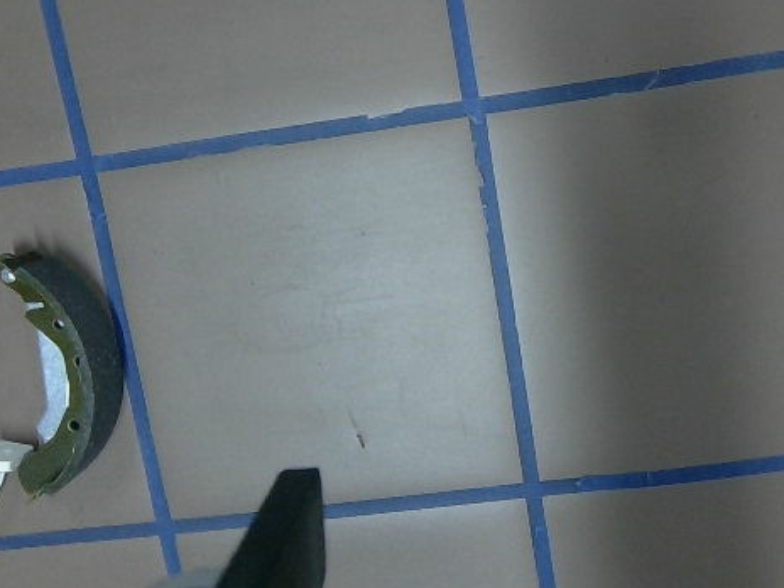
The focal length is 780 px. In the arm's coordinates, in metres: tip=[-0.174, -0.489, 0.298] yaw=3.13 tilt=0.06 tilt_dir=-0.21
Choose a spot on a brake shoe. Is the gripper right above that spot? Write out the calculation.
Brake shoe: at (70, 386)
Spot straight below the gripper: (552, 245)
Error right in the image ~ -0.295 m
Error up in the image ~ -0.083 m
Image right, in the arm's axes = (cos(yaw), sin(yaw)) = (cos(3.13), sin(3.13)) = (-1.000, 0.012)
Image up, in the arm's axes = (-sin(yaw), cos(yaw)) = (-0.012, -1.000)
Move = error right * image right + error up * image up = -0.295 * (-1.000, 0.012) + (-0.083) * (-0.012, -1.000) = (0.296, 0.079) m
Target = tip + move = (-0.174, -0.489) + (0.296, 0.079) = (0.122, -0.410) m
Distance to move = sqrt(0.296**2 + 0.079**2) = 0.306 m
Lined up (within 0.02 m)? 0.306 >= 0.02, so no
